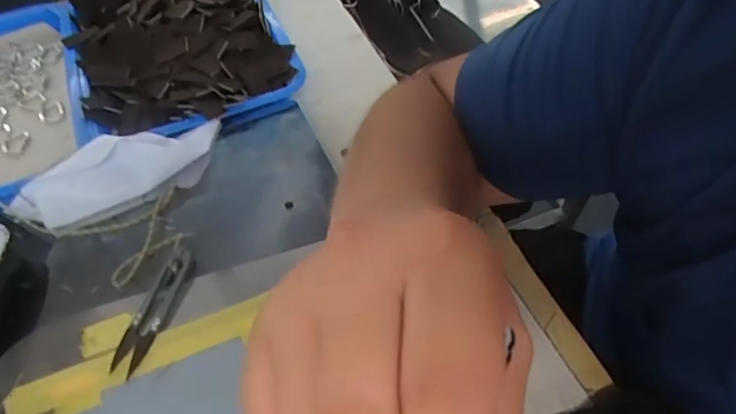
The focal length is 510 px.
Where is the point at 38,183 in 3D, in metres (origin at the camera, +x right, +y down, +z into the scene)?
(-0.289, -0.020, 0.450)

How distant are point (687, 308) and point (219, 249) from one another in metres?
0.330

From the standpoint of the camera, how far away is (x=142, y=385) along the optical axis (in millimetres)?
359

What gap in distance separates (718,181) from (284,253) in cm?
29.6

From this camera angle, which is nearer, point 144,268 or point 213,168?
point 144,268

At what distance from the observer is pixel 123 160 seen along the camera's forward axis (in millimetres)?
460

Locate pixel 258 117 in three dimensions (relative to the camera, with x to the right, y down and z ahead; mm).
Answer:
(-109, -89, 512)

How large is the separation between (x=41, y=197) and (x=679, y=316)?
1.612ft

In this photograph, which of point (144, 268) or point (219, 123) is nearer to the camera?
point (144, 268)

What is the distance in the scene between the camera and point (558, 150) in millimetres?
317

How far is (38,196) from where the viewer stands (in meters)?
0.445

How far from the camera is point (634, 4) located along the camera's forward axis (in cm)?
25.6

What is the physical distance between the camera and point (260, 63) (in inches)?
21.10

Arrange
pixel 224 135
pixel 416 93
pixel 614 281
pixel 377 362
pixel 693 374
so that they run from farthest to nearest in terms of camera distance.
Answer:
pixel 224 135, pixel 614 281, pixel 416 93, pixel 693 374, pixel 377 362

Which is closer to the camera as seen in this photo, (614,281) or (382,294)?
(382,294)

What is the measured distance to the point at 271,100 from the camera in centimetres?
51.3

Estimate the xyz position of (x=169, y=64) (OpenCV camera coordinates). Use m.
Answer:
(-0.207, -0.149, 0.535)

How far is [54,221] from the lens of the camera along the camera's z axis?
0.437 metres

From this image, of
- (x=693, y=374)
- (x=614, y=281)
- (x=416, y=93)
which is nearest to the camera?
(x=693, y=374)

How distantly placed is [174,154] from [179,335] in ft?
0.553

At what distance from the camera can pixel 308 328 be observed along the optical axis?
0.462 ft

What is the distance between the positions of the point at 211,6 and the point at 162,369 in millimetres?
407

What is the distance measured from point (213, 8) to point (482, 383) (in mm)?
570
